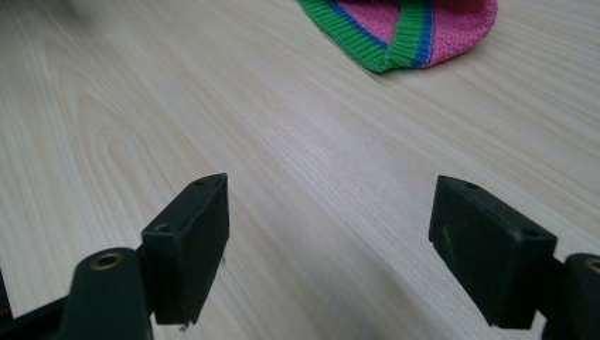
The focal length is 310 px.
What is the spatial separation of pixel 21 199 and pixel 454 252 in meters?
0.211

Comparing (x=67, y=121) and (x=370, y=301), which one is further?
(x=67, y=121)

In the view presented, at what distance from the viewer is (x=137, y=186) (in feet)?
0.535

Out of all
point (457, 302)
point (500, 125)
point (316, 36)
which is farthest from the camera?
point (316, 36)

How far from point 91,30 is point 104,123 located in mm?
111

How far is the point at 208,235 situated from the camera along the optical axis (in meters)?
0.080

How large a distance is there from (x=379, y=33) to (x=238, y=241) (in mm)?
162

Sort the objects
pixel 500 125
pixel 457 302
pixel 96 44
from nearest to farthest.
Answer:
pixel 457 302 < pixel 500 125 < pixel 96 44

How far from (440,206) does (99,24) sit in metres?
0.289

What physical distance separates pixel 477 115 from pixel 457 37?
0.173 ft

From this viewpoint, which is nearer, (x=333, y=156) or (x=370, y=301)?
(x=370, y=301)

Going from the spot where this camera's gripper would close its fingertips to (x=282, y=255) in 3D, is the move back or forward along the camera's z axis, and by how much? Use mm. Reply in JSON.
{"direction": "forward", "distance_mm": 24}

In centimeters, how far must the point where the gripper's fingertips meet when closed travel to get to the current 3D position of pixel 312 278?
4.3

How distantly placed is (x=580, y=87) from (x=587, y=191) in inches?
2.70

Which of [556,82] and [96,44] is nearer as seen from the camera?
[556,82]

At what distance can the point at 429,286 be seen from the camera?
0.124 meters

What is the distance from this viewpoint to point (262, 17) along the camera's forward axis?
231 mm

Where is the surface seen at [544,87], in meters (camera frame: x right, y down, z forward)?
(0.137, -0.046, 0.171)

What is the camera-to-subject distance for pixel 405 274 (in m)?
0.127

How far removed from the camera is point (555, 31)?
193 millimetres

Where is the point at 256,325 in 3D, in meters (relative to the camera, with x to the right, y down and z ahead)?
(-0.017, 0.062, 0.123)

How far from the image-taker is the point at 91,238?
0.150 metres

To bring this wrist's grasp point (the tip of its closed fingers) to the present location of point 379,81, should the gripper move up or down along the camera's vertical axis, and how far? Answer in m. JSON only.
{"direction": "up", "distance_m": 0.060}

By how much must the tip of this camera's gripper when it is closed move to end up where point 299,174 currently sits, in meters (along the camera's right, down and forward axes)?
(-0.009, -0.004, 0.045)

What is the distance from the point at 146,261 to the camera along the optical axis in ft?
0.212

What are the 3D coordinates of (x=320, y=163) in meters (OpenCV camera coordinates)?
(0.011, -0.003, 0.159)

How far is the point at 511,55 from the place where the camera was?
18.6 centimetres
